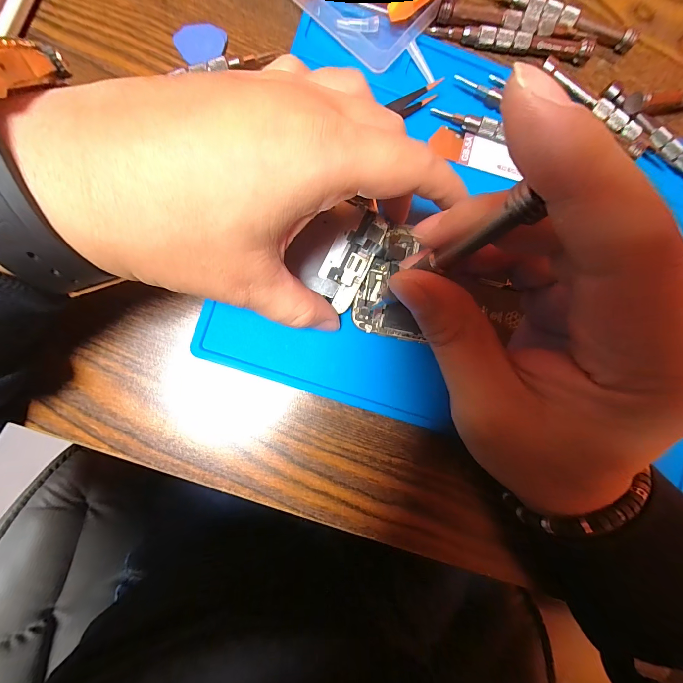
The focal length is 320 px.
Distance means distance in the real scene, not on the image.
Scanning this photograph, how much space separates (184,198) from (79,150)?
0.090 ft

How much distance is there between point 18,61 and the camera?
86 mm

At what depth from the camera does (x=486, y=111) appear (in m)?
0.198

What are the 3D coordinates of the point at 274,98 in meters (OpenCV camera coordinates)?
(-0.021, -0.077, 0.101)

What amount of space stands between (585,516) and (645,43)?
1.001 feet

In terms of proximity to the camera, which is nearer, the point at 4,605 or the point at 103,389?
the point at 103,389

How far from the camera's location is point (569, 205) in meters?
0.071

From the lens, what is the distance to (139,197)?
94mm

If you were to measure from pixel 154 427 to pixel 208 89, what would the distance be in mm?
163

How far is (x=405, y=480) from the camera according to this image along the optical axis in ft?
0.629

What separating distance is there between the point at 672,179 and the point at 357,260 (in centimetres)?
22.3

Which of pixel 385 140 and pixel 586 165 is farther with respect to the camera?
pixel 385 140

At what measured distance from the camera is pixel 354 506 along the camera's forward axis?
0.188 m

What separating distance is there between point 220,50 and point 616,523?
0.310 metres

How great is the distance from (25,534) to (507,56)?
1.992ft

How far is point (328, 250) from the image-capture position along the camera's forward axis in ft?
0.594

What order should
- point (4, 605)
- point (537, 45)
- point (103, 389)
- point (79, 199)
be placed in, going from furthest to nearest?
point (4, 605) > point (537, 45) > point (103, 389) > point (79, 199)

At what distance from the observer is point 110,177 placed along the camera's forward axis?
0.297ft

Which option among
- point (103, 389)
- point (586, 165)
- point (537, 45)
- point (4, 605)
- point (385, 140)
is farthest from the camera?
point (4, 605)

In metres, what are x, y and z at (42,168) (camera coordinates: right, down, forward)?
(-0.081, -0.047, 0.086)

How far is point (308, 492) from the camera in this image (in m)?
0.185

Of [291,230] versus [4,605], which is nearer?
[291,230]

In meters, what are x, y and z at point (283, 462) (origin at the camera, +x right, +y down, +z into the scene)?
(-0.034, 0.070, 0.184)
